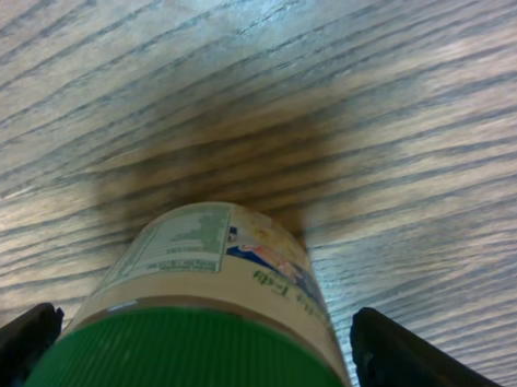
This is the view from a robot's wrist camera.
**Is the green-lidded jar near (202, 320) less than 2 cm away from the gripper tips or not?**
no

